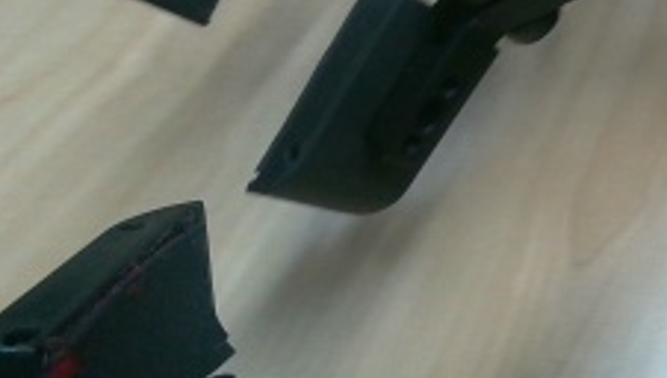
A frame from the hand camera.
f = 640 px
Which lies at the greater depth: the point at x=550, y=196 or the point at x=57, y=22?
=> point at x=57, y=22
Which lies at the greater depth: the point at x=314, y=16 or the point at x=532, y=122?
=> point at x=314, y=16
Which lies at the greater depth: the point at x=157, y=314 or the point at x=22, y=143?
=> point at x=22, y=143
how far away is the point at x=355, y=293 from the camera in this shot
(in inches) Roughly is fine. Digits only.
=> 8
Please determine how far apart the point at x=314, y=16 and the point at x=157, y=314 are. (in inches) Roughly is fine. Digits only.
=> 8
